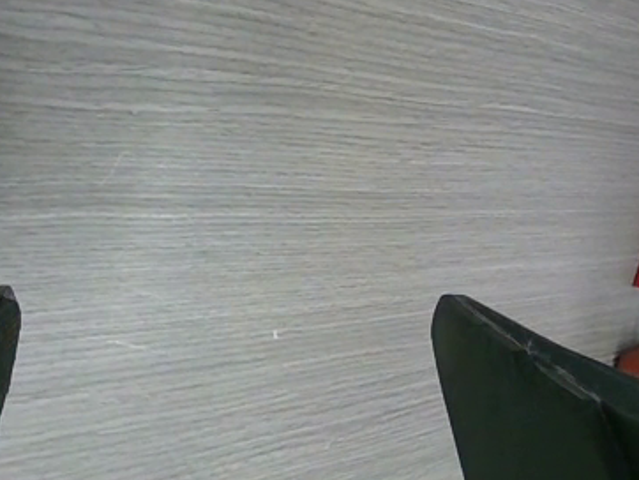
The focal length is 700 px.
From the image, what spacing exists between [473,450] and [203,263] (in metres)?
0.15

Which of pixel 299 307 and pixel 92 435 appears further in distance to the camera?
pixel 299 307

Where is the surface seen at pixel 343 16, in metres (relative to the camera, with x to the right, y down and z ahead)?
(0.009, -0.088, 0.274)

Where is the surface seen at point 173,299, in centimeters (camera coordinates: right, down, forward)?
(-5.4, 2.2, 25.3)

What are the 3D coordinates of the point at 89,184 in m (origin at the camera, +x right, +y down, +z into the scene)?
(-0.076, -0.018, 0.221)

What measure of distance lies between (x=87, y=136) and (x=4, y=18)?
0.143 ft

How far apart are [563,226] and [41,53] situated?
31.0cm

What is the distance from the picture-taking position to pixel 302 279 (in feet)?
0.96

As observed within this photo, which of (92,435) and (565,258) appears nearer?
(92,435)

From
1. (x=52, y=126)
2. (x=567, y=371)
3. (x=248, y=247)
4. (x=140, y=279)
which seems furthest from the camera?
(x=248, y=247)

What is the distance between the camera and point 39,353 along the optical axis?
0.732 ft

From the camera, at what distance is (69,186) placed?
21.7cm

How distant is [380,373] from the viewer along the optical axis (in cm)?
33.7

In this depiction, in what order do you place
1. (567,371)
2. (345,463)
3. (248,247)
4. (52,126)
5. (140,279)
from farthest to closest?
(345,463), (248,247), (140,279), (52,126), (567,371)

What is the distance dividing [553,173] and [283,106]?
0.627 feet

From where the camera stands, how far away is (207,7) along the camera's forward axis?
235 mm

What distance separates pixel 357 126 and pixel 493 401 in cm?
18.6

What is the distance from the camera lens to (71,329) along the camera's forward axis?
229 millimetres

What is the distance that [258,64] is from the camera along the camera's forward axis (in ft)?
0.83

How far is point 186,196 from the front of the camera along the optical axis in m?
0.25

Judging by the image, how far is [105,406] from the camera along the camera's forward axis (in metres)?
0.24

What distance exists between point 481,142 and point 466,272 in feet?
0.22

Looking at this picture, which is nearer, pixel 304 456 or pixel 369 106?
pixel 369 106
